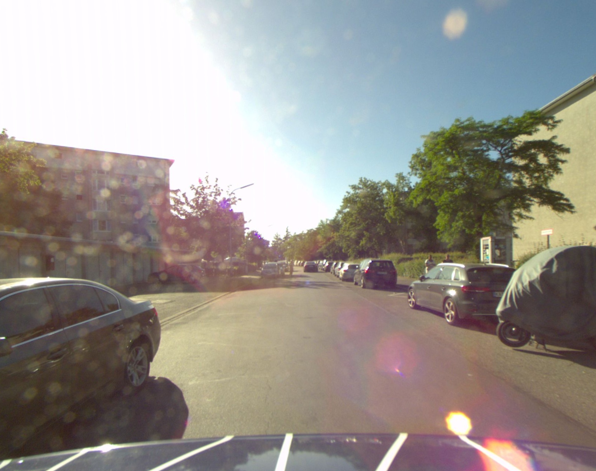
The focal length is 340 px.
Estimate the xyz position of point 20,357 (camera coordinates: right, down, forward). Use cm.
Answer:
(-245, 108, 284)

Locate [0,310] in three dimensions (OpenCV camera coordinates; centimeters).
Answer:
(-241, 61, 262)

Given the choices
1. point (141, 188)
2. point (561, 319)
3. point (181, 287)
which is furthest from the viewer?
point (141, 188)

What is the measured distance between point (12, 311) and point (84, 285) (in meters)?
18.1

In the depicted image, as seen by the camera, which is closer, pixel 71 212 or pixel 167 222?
pixel 71 212

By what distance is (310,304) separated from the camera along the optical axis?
1258 cm

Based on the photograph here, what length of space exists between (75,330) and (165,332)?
4719 millimetres

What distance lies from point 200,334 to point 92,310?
14.8 feet

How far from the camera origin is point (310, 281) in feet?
84.4

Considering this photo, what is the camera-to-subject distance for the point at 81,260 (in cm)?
1797

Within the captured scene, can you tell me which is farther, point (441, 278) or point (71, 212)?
point (71, 212)

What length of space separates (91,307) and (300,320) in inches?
238

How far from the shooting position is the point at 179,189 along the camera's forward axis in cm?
4304

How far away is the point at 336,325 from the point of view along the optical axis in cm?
829

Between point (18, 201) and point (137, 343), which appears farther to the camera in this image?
point (18, 201)

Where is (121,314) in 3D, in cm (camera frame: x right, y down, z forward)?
(-213, 96, 393)

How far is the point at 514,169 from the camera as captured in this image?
20.5m

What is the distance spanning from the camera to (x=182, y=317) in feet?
34.3

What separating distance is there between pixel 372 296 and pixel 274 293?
4838 millimetres

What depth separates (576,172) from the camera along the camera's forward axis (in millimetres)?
23166

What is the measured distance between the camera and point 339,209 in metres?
75.4

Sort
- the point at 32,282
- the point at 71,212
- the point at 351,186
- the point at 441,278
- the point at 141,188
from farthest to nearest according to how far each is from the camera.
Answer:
the point at 351,186
the point at 141,188
the point at 71,212
the point at 32,282
the point at 441,278

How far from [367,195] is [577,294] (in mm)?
55471
